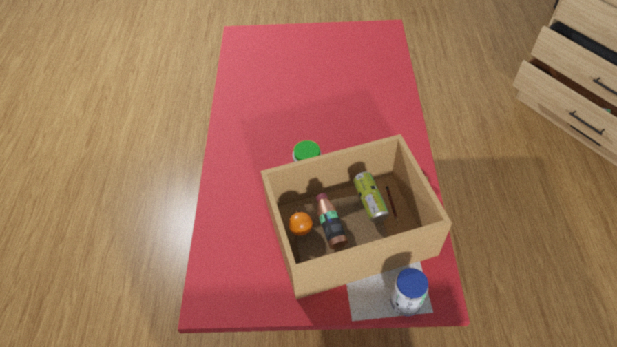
(1) What's the camera depth reading for the bottle near (330, 222)? Measure in feet. Digits only.
Solution: 3.8
(2) If I'm looking through this camera, how far away is the can near (371, 197)? Measure in feet. Digits only.
Solution: 3.9
(3) Say the depth of the spot at (450, 206). Measure in feet. Digits only.
Solution: 6.8
(4) Give the 3D distance separating the bottle near (330, 222) and the jar near (409, 291). Measure in feet. Digits only.
Solution: 0.8
(5) Can you tell how far the jar near (409, 291) is from the camera? Measure in feet. Digits only.
Solution: 3.5
